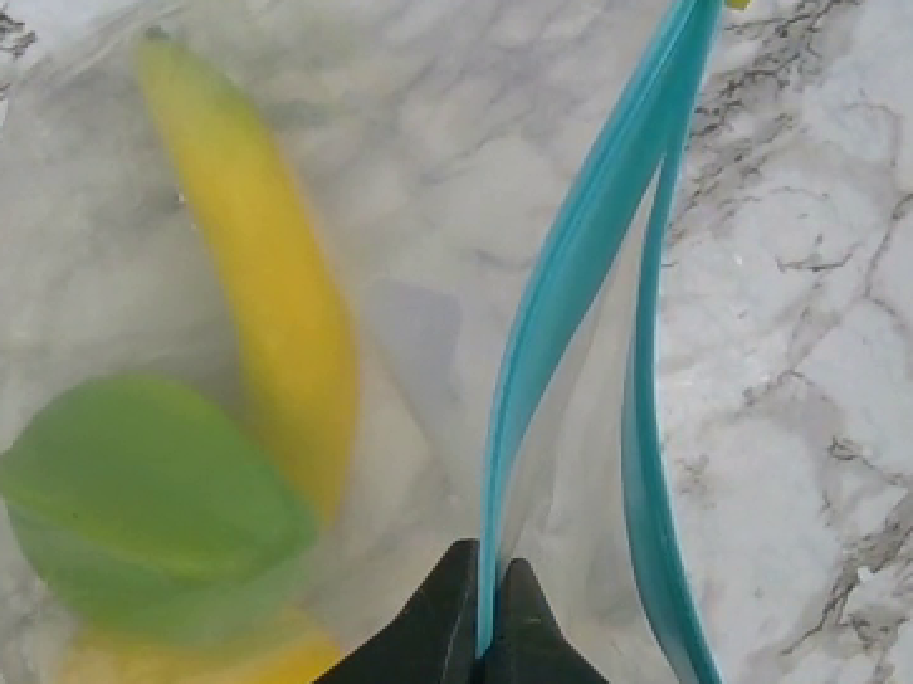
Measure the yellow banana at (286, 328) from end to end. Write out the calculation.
Real span ≈ 13.8 cm
Edge pixels: (200, 59), (341, 498)
Span in the image = √((341 - 200)² + (498 - 59)²) = 461 px
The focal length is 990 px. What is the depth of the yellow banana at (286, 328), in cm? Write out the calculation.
Distance from the camera = focal length × real span / span in the image = 990 × 13.8 / 461 = 29.6 cm
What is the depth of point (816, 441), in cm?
36.5
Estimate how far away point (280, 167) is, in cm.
29.5
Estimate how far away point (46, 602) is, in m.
0.295
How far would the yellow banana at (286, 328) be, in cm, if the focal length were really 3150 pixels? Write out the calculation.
Distance from the camera = focal length × real span / span in the image = 3150 × 13.8 / 461 = 94.3 cm
